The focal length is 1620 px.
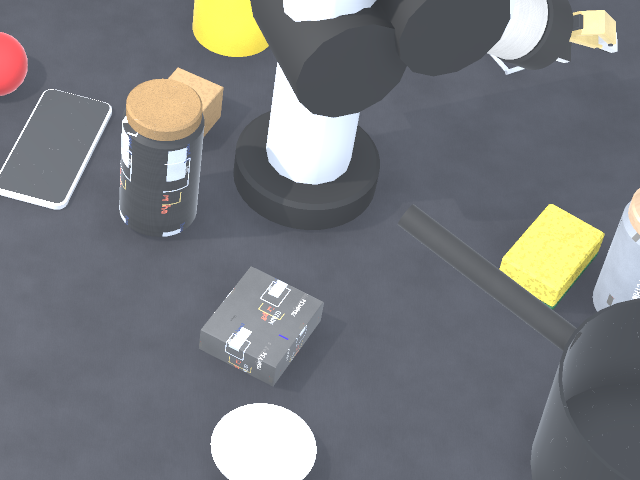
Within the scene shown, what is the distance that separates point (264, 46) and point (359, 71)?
29.9 centimetres

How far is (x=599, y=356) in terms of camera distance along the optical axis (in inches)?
53.77

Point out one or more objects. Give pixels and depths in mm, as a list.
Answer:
- jar [161,157]: 1380 mm
- box [261,326]: 1374 mm

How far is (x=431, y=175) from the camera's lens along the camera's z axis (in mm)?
1556

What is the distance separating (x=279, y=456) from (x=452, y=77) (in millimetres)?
508

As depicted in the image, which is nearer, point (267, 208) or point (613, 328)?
point (613, 328)

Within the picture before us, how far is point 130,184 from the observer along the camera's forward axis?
1419 millimetres

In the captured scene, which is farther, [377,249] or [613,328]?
[377,249]

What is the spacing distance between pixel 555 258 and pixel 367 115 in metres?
0.26

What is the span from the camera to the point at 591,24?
1.47 metres

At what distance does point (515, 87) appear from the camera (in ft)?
5.43

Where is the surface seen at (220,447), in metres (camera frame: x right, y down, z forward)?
(-0.080, 0.167, 1.309)

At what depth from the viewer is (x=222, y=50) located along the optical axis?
1.63 metres

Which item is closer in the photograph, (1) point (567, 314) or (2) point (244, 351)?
(2) point (244, 351)

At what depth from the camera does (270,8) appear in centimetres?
137.6

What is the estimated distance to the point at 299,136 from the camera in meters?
1.44

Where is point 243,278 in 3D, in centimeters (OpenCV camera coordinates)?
(-6.6, 3.3, 140.7)

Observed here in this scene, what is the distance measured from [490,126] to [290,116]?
268 millimetres
